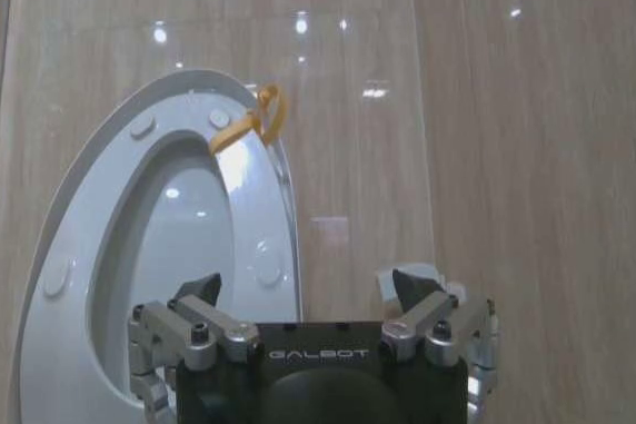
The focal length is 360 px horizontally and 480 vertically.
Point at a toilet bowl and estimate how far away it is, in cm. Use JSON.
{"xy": [153, 213], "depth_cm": 58.2}
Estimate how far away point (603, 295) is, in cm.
36.1
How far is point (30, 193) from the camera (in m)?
0.87
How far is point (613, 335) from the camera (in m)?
0.35
